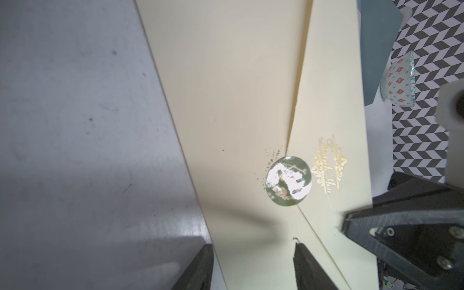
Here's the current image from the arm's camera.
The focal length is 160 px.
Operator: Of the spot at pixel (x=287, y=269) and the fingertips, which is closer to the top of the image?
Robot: The fingertips.
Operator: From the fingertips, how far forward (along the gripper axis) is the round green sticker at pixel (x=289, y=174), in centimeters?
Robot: 2.5 centimeters.
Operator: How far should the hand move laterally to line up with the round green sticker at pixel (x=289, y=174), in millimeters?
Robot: Right 27 millimeters.
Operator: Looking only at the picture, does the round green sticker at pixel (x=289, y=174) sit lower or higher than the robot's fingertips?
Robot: Higher.
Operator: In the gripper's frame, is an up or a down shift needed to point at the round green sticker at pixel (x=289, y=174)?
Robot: Up.
